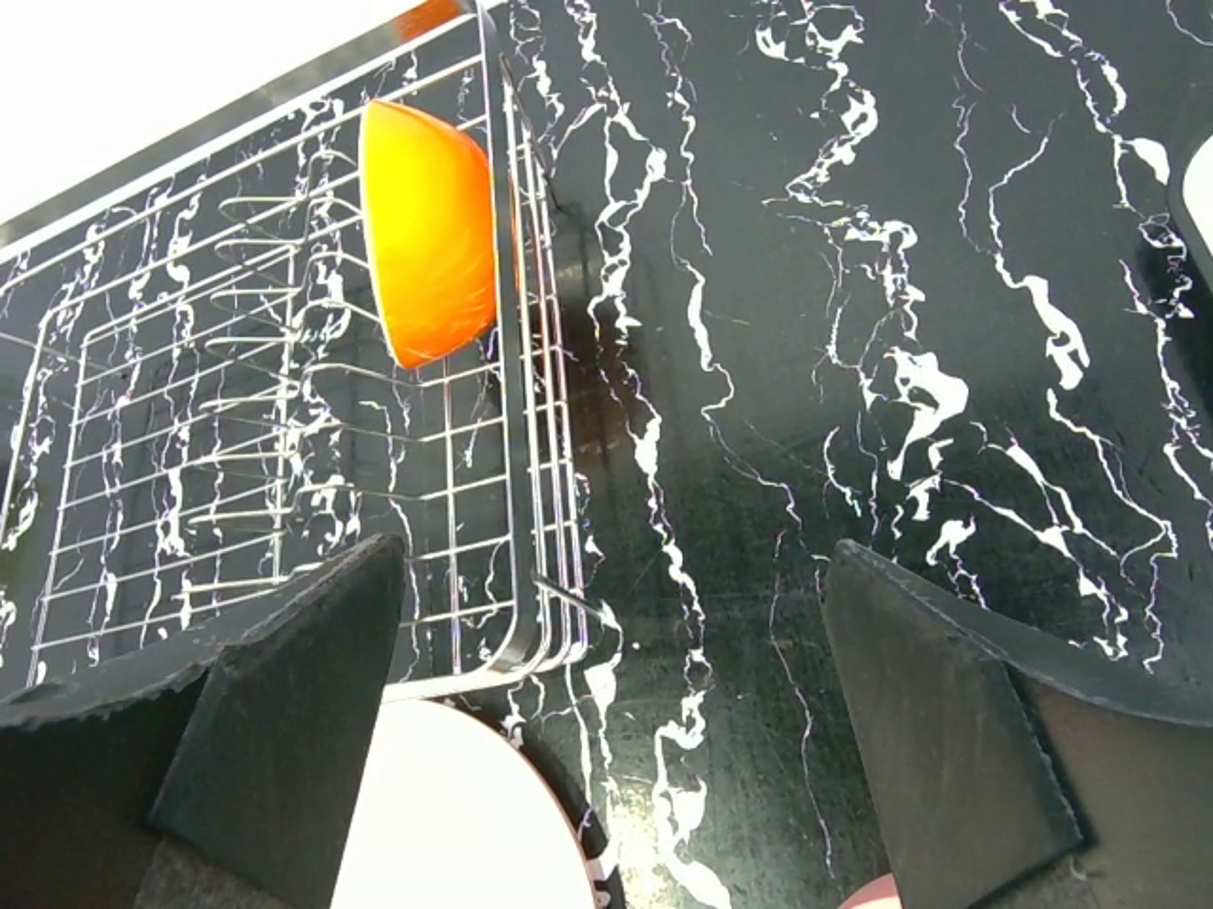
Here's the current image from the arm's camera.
Which one's nearer, the orange bowl located at <427, 188> or the dish rack located at <241, 434>?
The orange bowl.

Length of the orange bowl located at <427, 188> (longest side)?
0.101 m.

Is the width of the orange bowl located at <427, 188> above 0.091 m? Yes or no?
No.

